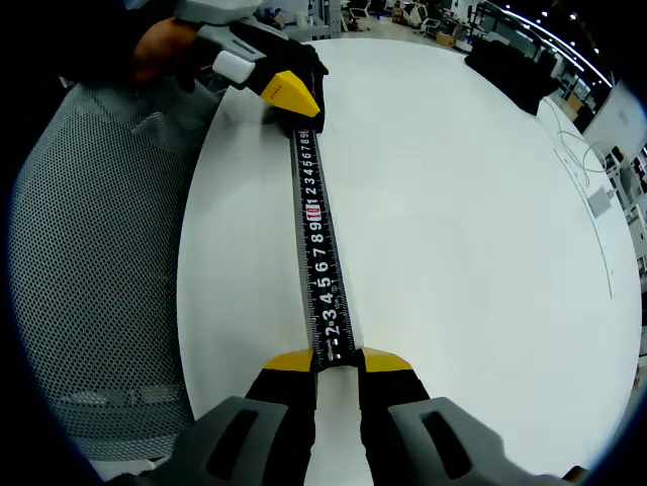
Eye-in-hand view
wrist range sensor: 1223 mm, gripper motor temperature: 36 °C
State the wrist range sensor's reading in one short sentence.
The wrist range sensor reads 1223 mm.
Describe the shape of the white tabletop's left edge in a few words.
Curved, bowing outward
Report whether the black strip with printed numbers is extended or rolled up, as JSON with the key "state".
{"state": "extended"}
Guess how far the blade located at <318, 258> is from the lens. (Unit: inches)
The blade located at <318, 258> sits about 5.3 in away.
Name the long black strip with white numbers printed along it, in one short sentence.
It is the blade of a tape measure.
